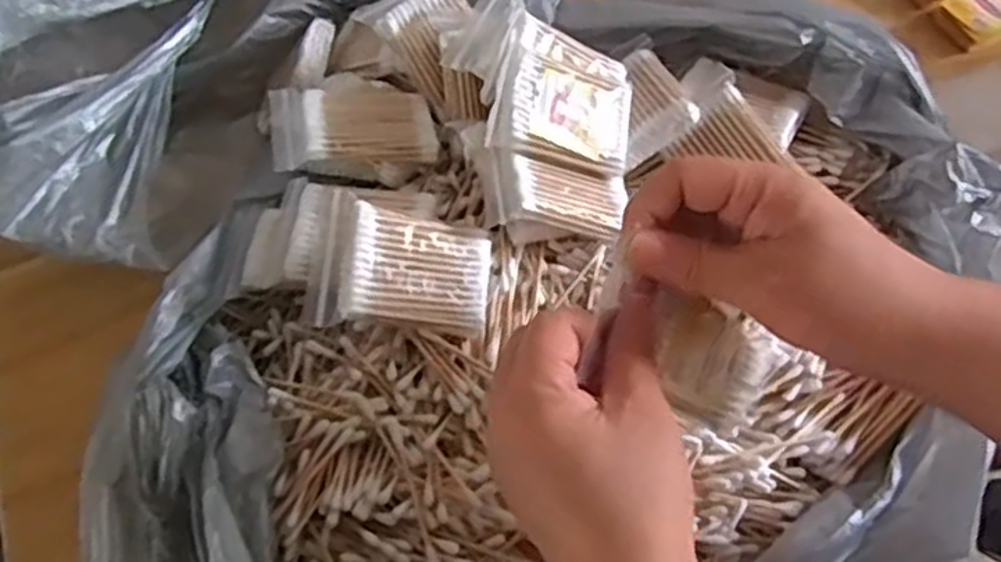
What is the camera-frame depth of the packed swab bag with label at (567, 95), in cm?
48.7
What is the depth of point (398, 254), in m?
0.44
